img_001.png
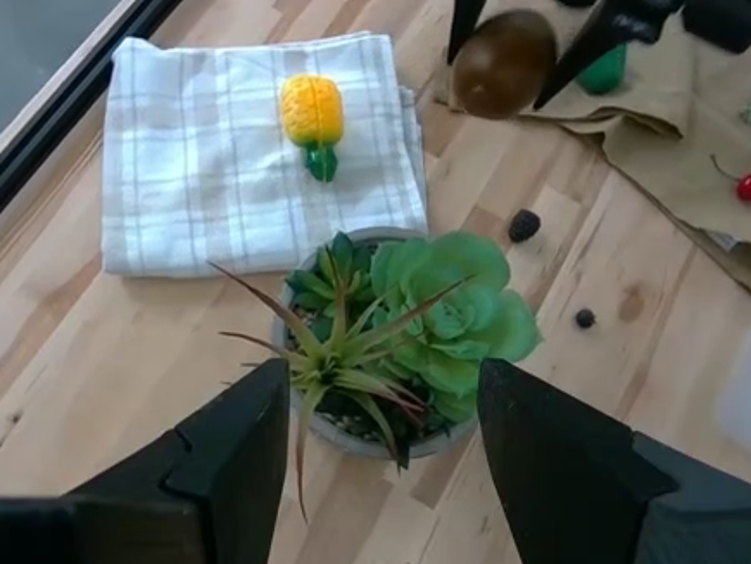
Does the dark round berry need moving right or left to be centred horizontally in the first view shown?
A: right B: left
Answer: B
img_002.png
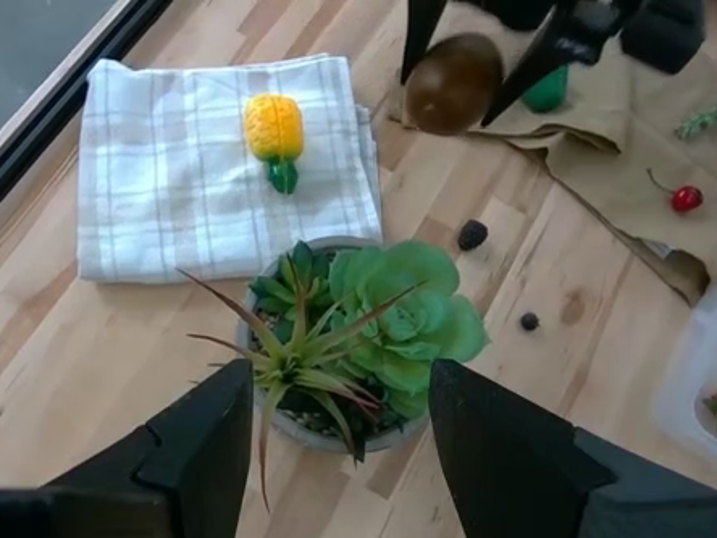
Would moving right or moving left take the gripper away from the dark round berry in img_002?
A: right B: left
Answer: B
